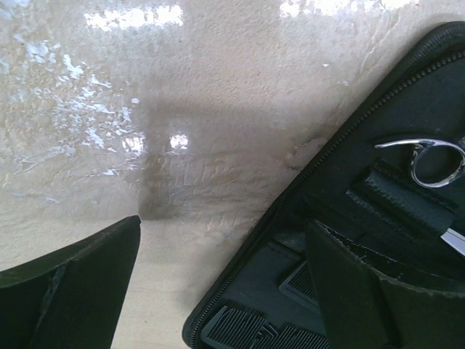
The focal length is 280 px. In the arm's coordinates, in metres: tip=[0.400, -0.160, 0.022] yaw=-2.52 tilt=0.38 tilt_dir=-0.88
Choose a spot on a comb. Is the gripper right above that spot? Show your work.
Comb: at (247, 331)
Where the gripper would land: (222, 215)
Error right in the image ≈ 0.015 m
Error up in the image ≈ -0.070 m
Image right, in the arm's axes = (cos(yaw), sin(yaw)) = (cos(-2.52), sin(-2.52)) = (-0.813, -0.582)
Image up, in the arm's axes = (-sin(yaw), cos(yaw)) = (0.582, -0.813)
Move = error right × image right + error up × image up = 0.015 × (-0.813, -0.582) + (-0.070) × (0.582, -0.813) = (-0.053, 0.048) m
Target = tip + move = (0.400, -0.160) + (-0.053, 0.048) = (0.347, -0.112) m
Distance to move = √((-0.053)² + 0.048²) = 0.072 m
Lined up (within 0.02 m)? 0.072 ≥ 0.02, so no
